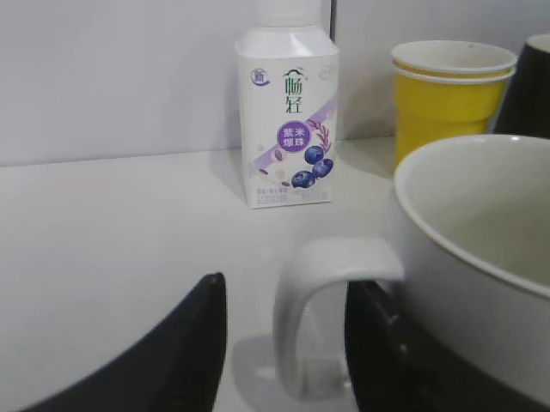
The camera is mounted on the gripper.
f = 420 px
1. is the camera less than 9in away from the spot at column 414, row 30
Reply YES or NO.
NO.
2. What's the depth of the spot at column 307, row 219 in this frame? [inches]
10.0in.
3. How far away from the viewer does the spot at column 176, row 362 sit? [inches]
3.0in.
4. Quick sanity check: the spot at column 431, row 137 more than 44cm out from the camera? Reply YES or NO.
NO.
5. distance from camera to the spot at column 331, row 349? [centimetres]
17.1cm.
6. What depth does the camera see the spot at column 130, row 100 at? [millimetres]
312mm.
